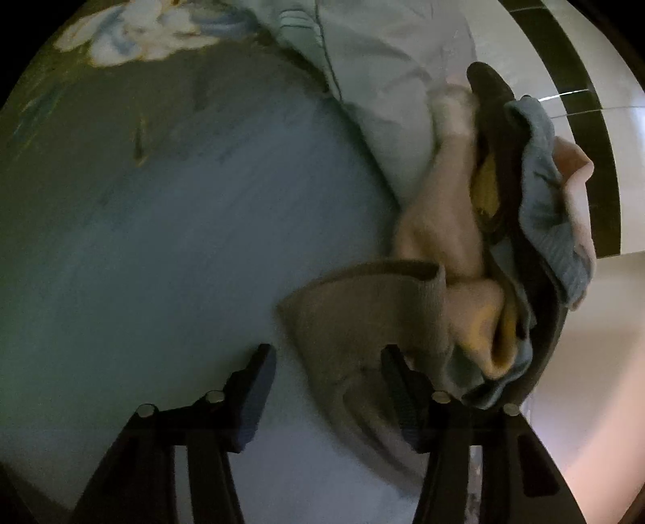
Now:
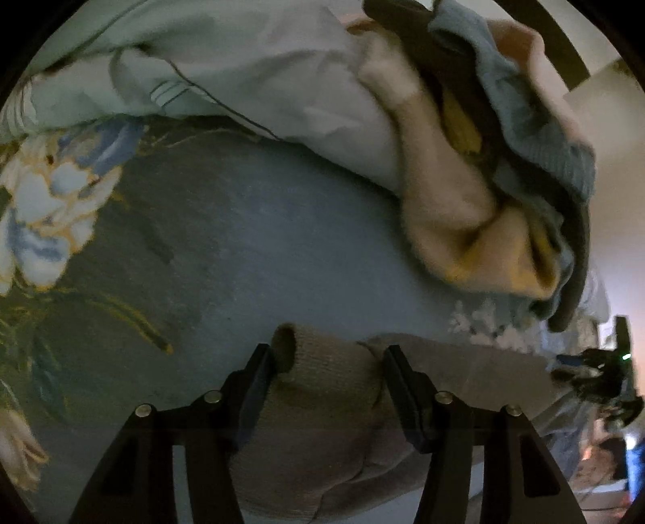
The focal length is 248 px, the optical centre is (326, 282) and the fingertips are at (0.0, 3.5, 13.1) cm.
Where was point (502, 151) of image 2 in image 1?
[509, 233]
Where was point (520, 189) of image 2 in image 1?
[510, 270]
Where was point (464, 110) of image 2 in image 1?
[496, 176]
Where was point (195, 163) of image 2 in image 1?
[269, 75]
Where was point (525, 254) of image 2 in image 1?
[489, 324]
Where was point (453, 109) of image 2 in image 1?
[488, 171]
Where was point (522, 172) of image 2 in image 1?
[517, 259]
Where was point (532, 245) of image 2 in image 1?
[499, 324]
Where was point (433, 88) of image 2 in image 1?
[481, 150]
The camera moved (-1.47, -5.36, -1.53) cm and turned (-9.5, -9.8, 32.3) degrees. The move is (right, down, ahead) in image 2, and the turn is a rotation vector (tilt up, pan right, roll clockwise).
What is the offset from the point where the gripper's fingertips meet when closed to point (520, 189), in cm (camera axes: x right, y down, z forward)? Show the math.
Same point in image 1: (510, 270)
Lens distortion: significant, but it mostly cancels in the depth
With the camera's turn undone = (510, 270) rotated by (9.5, 9.8, -32.3) degrees = (541, 92)
Shift in y = 92 - 189 = -97 px
Pixels from centre = 92 - 282 = -190 px
Depth = (focal length · move down - pixels from centre · move ahead) / shift = (248 · (-5.36) - (-190) · (-1.53)) / (-97) = (-1329.28 - 290.7) / (-97) = -1619.98 / (-97) = 16.7 cm
Right of the camera ≈ 18.1 cm
Down from the camera ≈ -8.7 cm
Offset = (right, down, depth) - fingertips = (18.1, -8.7, 16.7) - (0.0, 3.5, 13.1) = (18.1, -12.2, 3.6) cm
If I closed now, would that point be between the fingertips? no
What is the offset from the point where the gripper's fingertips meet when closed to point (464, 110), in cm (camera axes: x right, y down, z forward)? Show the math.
Same point in image 1: (496, 176)
Lens distortion: too large to triangulate
Depth ≈ 13.7 cm
Right of the camera ≈ 10.8 cm
Down from the camera ≈ -13.6 cm
Offset = (right, down, depth) - fingertips = (10.8, -13.6, 13.7) - (0.0, 3.5, 13.1) = (10.8, -17.1, 0.6) cm
If I closed now, would that point be between the fingertips? no
